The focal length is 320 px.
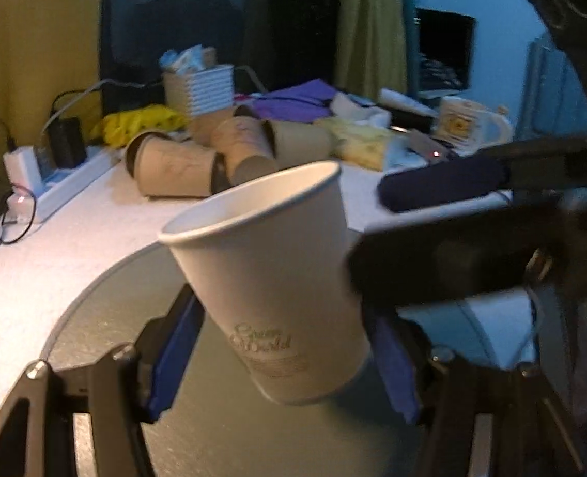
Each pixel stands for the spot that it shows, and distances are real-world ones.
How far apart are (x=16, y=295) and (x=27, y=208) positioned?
13.6 centimetres

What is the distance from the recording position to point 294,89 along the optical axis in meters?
0.639

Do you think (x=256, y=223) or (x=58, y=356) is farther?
(x=58, y=356)

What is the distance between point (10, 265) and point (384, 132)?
504 millimetres

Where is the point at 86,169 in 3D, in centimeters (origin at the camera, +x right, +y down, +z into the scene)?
(-28.9, -9.1, 36.8)

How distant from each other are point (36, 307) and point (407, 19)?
1447mm

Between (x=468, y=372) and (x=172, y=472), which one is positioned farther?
(x=172, y=472)

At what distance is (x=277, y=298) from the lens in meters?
0.092

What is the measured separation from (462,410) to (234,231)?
0.073 m

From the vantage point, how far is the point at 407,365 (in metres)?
0.077

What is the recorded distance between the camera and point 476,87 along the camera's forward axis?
1.859 m

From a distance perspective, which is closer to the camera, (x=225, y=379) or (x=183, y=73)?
(x=225, y=379)

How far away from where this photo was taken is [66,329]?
185 mm

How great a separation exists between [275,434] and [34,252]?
294 millimetres

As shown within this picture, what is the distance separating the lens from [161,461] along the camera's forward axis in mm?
129

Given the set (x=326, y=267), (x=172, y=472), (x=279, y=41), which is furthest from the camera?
(x=279, y=41)

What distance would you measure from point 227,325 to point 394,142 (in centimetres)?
40.0

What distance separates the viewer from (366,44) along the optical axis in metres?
1.056

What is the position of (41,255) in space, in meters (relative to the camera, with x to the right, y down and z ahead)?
(-0.260, 0.023, 0.252)

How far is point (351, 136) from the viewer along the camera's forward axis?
428 mm

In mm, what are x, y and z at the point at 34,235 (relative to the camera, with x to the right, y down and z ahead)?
(-295, 3, 275)

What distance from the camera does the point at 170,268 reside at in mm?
254

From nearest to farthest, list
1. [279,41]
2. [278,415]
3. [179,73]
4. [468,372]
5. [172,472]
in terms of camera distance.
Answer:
[468,372] → [172,472] → [278,415] → [179,73] → [279,41]
